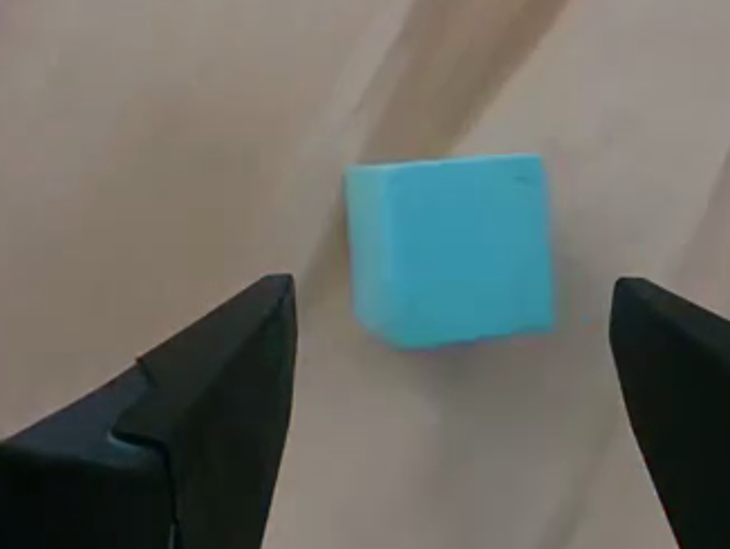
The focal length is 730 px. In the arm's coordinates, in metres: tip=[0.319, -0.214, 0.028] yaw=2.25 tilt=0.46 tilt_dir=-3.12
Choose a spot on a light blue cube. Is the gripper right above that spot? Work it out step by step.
Light blue cube: at (448, 247)
Spot straight below the gripper: (442, 301)
Gap right in the picture ≈ 0.001 m
Gap up in the picture ≈ 0.009 m
Picture right, in the arm's axes = (cos(yaw), sin(yaw)) = (cos(2.25), sin(2.25)) = (-0.628, 0.778)
Picture up, in the arm's axes = (-sin(yaw), cos(yaw)) = (-0.778, -0.628)
Move = gap right · picture right + gap up · picture up = 0.001 · (-0.628, 0.778) + 0.009 · (-0.778, -0.628) = (-0.008, -0.005) m
New position = tip + move = (0.319, -0.214) + (-0.008, -0.005) = (0.311, -0.219) m
Distance to move = √((-0.008)² + (-0.005)²) = 0.009 m
Lined up (within 0.02 m)? 0.009 < 0.02, so yes
